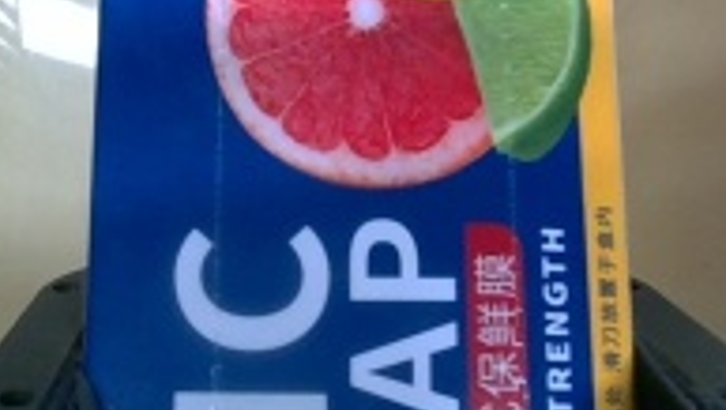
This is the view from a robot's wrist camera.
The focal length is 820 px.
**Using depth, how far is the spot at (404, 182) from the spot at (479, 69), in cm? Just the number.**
1.4

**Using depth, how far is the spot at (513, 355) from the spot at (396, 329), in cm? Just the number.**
1.2

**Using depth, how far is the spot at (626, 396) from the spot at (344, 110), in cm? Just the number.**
4.0

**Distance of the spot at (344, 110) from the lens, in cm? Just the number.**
8.4

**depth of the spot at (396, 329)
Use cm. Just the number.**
8.0

